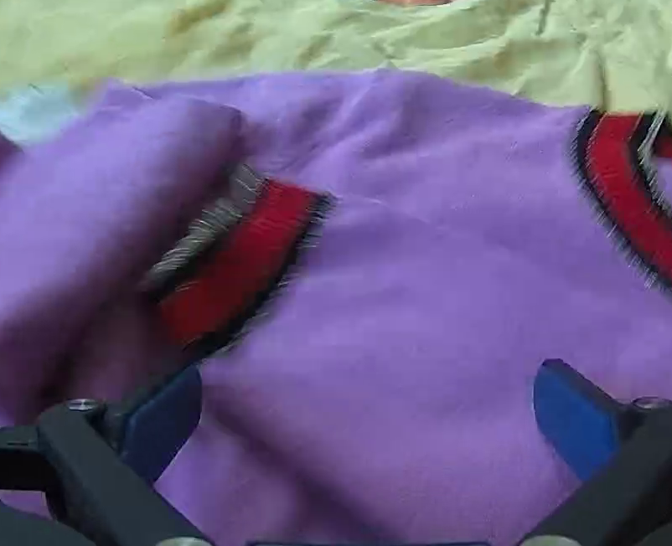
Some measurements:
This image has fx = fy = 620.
Give the depth of the yellow blanket located at (460, 12) relative to the camera.
About 12.4 inches
From the camera's point of view, which is nearer: the surface at (582, 164) or the small purple sweater located at (443, 280)?
The small purple sweater located at (443, 280)
Compared to the surface at (664, 347), how much farther from the lens is the surface at (34, 165)?
About 2.1 inches
Give me the range from the camera to the surface at (172, 475).
About 5.9 inches
i need the depth for the surface at (656, 212)
About 8.0 inches
